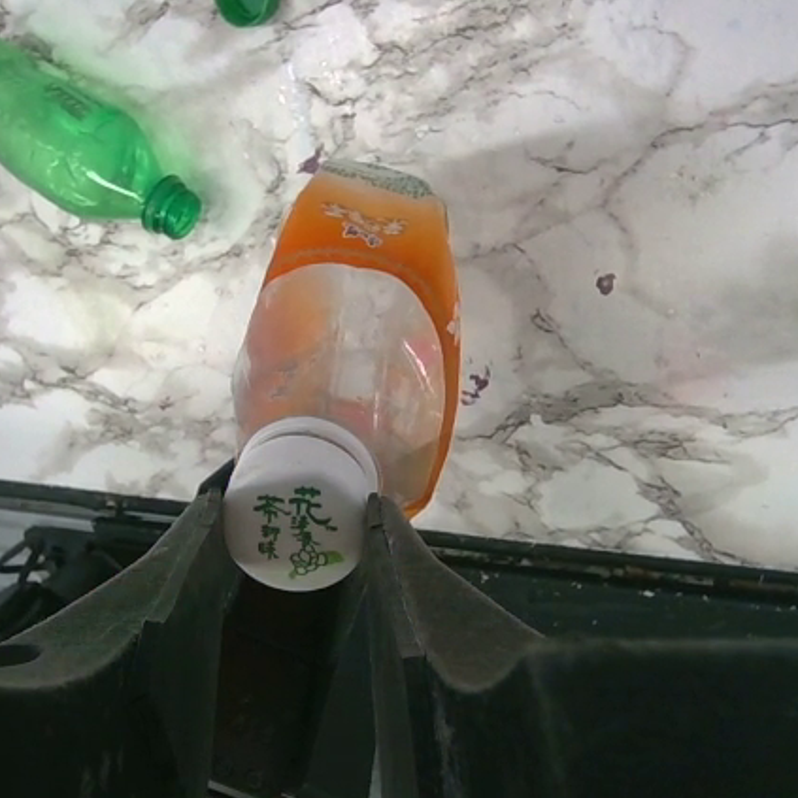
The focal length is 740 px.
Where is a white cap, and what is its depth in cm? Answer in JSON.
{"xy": [302, 480], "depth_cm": 14.1}
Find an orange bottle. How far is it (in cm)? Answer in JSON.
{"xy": [349, 359], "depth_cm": 17.8}
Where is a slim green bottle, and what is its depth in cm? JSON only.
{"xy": [6, 104], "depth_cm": 37.8}
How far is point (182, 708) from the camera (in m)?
0.093
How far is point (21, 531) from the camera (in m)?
0.661
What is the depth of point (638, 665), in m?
0.033
